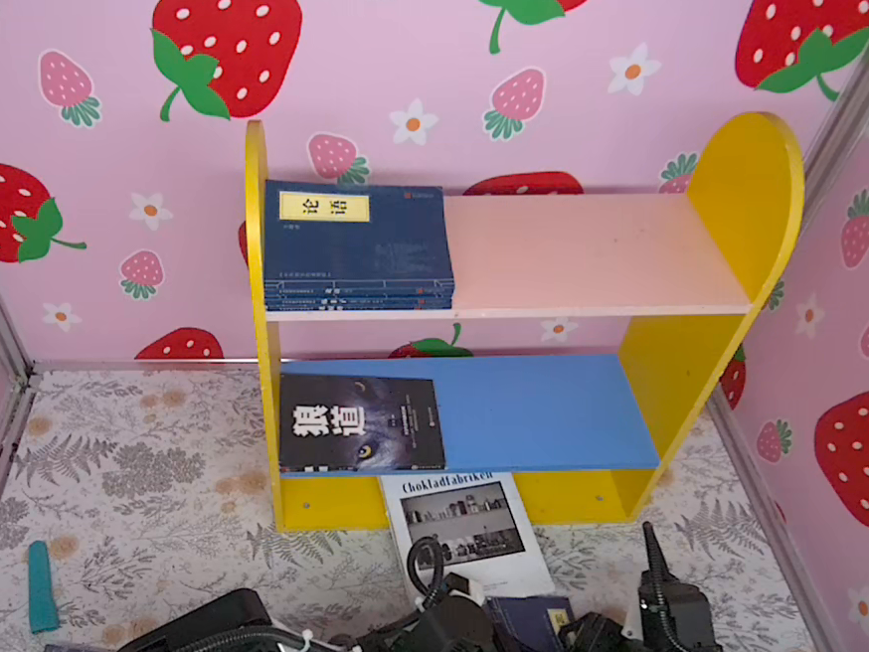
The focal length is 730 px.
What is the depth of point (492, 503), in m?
1.007
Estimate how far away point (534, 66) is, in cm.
90.7
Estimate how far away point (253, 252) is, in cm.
67.2
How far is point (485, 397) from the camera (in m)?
1.003
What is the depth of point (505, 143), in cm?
98.3
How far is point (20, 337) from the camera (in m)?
1.230
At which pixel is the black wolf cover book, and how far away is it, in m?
(331, 422), 0.954 m
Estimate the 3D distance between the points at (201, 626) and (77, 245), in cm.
76.8
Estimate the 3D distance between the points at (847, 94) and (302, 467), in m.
0.836
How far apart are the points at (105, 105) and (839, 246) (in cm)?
99.1
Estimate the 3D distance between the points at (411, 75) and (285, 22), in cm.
16.7
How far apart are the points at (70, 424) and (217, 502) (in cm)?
29.3
